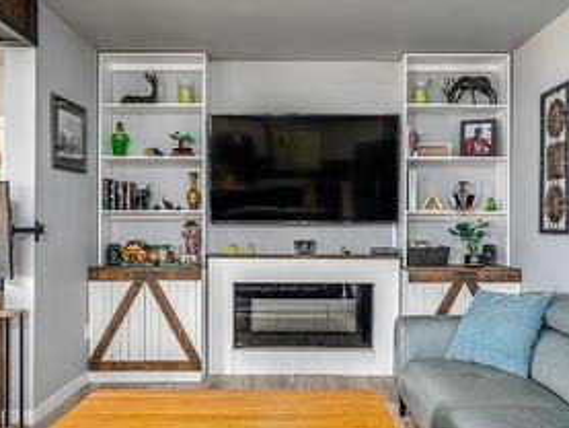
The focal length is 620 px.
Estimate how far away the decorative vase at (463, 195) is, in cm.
502.7
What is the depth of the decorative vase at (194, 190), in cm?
498.4
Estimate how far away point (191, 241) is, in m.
5.023
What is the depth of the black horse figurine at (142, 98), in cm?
493.4
